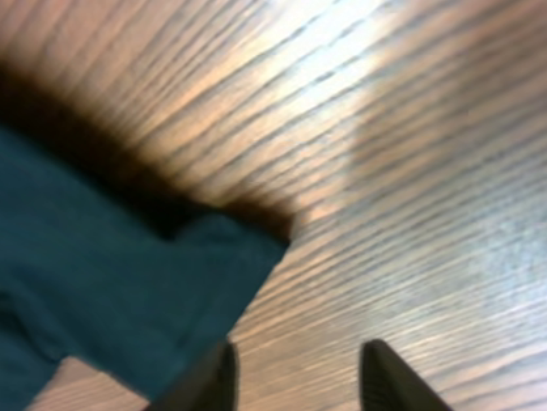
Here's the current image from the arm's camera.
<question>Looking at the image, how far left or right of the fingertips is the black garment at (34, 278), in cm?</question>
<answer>14.0 centimeters to the left</answer>
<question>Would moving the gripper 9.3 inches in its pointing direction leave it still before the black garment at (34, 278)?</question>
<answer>no</answer>
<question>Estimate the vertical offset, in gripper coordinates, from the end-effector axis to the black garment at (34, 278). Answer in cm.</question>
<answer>5.7 centimeters down</answer>
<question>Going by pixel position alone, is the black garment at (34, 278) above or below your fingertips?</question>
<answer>above</answer>
